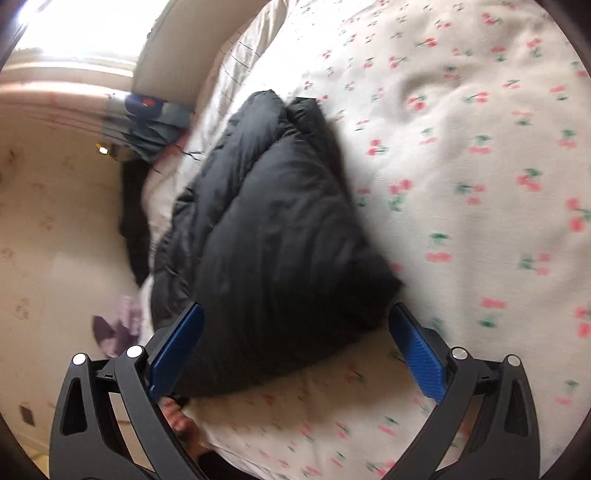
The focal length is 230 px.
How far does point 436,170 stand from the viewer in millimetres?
108

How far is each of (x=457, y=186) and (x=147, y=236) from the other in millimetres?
1204

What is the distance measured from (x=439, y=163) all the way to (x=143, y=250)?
3.855 feet

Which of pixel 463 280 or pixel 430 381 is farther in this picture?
pixel 463 280

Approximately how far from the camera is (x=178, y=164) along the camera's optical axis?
3.167 feet

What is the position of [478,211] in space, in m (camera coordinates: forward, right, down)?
(0.086, 0.093, -0.015)

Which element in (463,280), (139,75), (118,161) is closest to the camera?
(463,280)

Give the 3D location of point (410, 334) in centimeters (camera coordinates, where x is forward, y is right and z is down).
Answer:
(8.6, 5.2, 4.2)

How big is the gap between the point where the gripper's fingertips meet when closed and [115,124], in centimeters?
123.1

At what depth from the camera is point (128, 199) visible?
108.4cm

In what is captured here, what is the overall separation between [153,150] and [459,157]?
125.6 cm

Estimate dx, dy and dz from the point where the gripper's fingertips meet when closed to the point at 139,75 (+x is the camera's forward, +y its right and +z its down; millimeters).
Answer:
(582, -759, -854)

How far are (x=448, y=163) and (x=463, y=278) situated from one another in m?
0.063

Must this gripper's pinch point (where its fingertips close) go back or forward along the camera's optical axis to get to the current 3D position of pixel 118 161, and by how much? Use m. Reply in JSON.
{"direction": "forward", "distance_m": 0.905}

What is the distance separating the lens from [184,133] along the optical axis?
3.050ft

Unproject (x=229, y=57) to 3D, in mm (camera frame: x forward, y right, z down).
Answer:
(688, -258, -751)

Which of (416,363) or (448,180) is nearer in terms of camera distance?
(416,363)

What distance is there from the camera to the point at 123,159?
1.036 metres

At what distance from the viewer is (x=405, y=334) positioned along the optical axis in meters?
0.092

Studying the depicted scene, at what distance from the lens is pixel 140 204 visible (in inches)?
39.83

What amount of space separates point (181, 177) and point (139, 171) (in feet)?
1.436

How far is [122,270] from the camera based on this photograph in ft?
3.659

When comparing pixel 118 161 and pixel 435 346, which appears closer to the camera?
pixel 435 346

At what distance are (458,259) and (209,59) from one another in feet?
3.813

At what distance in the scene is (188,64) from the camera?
744 millimetres

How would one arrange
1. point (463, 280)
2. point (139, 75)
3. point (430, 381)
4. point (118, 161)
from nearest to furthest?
1. point (430, 381)
2. point (463, 280)
3. point (139, 75)
4. point (118, 161)

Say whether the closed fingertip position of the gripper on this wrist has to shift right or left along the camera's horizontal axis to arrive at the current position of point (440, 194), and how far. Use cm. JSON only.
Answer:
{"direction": "right", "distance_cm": 8.0}
